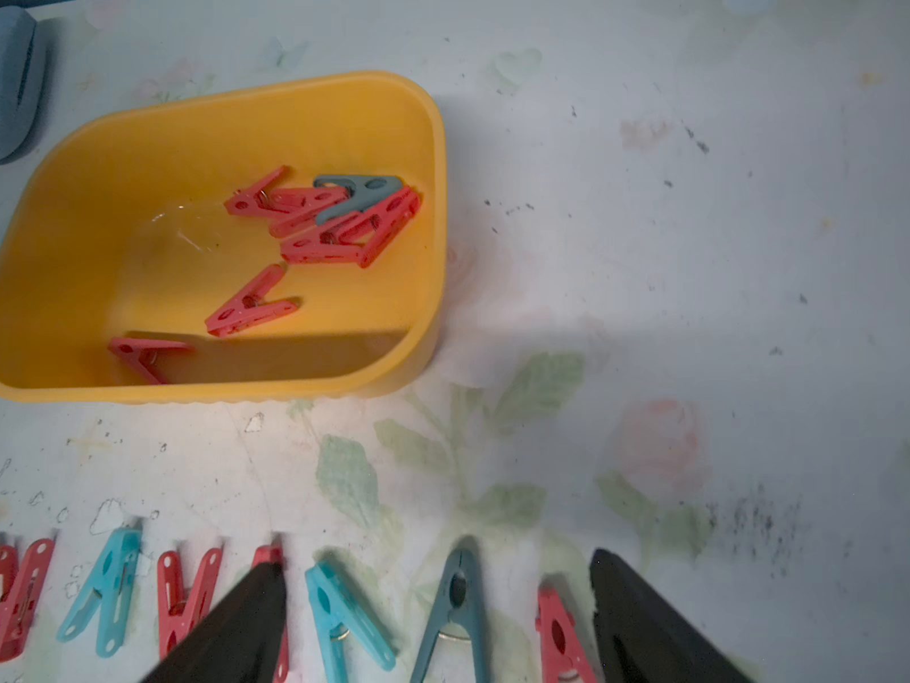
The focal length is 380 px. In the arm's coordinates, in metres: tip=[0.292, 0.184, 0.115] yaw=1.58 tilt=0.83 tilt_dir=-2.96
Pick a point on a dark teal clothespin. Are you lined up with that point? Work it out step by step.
Dark teal clothespin: pixel (458, 603)
Going straight down, the gripper lands at: (466, 538)
Gap right in the picture ≈ -0.004 m
Gap up in the picture ≈ -0.025 m
Picture right, in the arm's axes = (cos(yaw), sin(yaw)) = (cos(1.58), sin(1.58)) = (-0.009, 1.000)
Picture up, in the arm's axes = (-sin(yaw), cos(yaw)) = (-1.000, -0.009)
Move = gap right * picture right + gap up * picture up = -0.004 * (-0.009, 1.000) + (-0.025) * (-1.000, -0.009) = (0.025, -0.004) m
Target = tip + move = (0.292, 0.184) + (0.025, -0.004) = (0.317, 0.180) m
Distance to move = sqrt(0.025^2 + (-0.004)^2) = 0.025 m
Lined up (within 0.02 m)? 0.025 >= 0.02, so no
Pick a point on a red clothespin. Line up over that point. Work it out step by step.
Red clothespin: pixel (14, 589)
Going straight down, the gripper lands at: (466, 538)
Gap right in the picture ≈ -0.247 m
Gap up in the picture ≈ -0.028 m
Picture right, in the arm's axes = (cos(yaw), sin(yaw)) = (cos(1.58), sin(1.58)) = (-0.009, 1.000)
Picture up, in the arm's axes = (-sin(yaw), cos(yaw)) = (-1.000, -0.009)
Move = gap right * picture right + gap up * picture up = -0.247 * (-0.009, 1.000) + (-0.028) * (-1.000, -0.009) = (0.030, -0.247) m
Target = tip + move = (0.292, 0.184) + (0.030, -0.247) = (0.322, -0.063) m
Distance to move = sqrt(0.030^2 + (-0.247)^2) = 0.249 m
Already lined up (within 0.02 m)? 0.249 >= 0.02, so no
